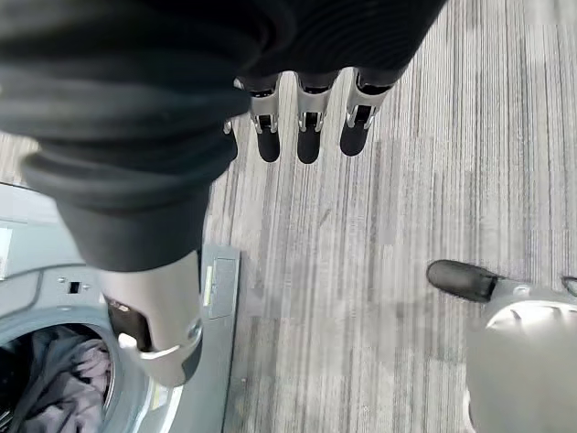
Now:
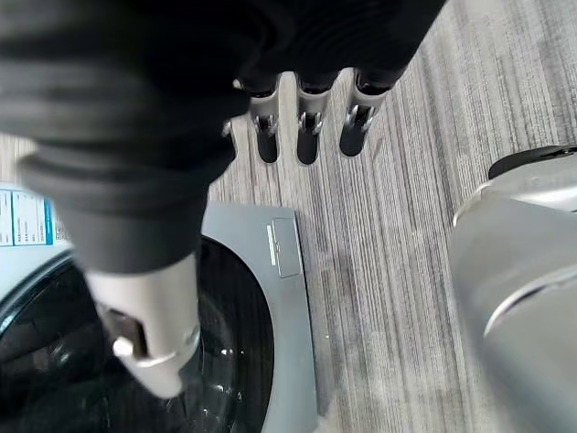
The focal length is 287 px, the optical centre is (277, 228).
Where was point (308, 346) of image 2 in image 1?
[222, 388]
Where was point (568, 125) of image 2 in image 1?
[472, 247]
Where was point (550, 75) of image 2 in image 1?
[468, 200]
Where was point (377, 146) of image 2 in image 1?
[325, 215]
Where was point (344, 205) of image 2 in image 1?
[286, 259]
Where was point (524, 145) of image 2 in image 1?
[437, 253]
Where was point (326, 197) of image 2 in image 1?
[272, 246]
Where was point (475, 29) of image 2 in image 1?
[421, 144]
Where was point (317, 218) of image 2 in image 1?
[260, 264]
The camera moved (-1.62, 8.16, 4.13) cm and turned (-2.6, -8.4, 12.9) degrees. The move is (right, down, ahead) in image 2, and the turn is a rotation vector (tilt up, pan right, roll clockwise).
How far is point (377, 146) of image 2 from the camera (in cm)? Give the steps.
Same point in image 1: (325, 215)
Lens distortion: small
Without the rotation = (325, 215) rotated by (2.6, 8.4, -12.9) degrees = (364, 186)
Disparity in y = 186 - 146 = 40 px
Pixels from centre = 186 - 228 = -42 px
Depth = (focal length × move down - pixels from centre × move ahead) / disparity = (287 × 8.16 - (-42) × 4.13) / 40 = (2341.92 - (-173.46)) / 40 = 2515.38 / 40 = 62.9 cm
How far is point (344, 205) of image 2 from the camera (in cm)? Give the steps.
Same point in image 1: (286, 259)
Lens distortion: small
Without the rotation = (286, 259) rotated by (2.6, 8.4, -12.9) degrees = (334, 239)
Disparity in y = 239 - 205 = 34 px
Pixels from centre = 239 - 228 = 11 px
Depth = (focal length × move down - pixels from centre × move ahead) / disparity = (287 × 8.16 - 11 × 4.13) / 34 = (2341.92 - 45.43) / 34 = 2296.49 / 34 = 67.5 cm
